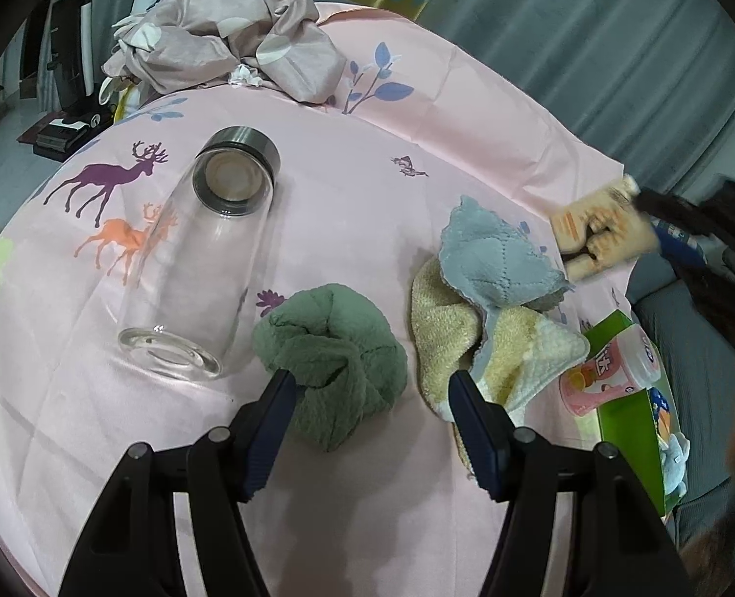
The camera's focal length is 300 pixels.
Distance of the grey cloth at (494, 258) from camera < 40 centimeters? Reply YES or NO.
YES

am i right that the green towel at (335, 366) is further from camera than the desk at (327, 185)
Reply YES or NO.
NO

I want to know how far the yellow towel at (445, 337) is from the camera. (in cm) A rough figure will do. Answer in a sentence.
The yellow towel at (445, 337) lies at roughly 18 centimeters from the camera.

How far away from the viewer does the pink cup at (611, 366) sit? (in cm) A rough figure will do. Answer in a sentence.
The pink cup at (611, 366) sits 20 centimeters from the camera.

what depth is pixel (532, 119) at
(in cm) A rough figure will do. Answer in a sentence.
The photo places pixel (532, 119) at a depth of 44 centimeters.

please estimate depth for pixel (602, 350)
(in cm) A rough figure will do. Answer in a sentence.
The depth at pixel (602, 350) is 23 centimeters.

